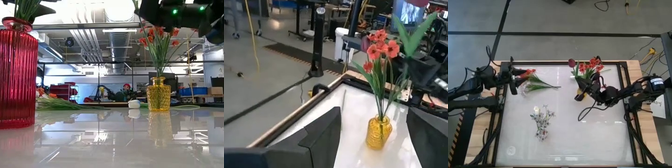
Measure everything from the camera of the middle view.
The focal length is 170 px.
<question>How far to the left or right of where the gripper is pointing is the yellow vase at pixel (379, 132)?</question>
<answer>right by 1.8 inches</answer>
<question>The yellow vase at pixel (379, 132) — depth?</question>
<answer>19.0 inches</answer>
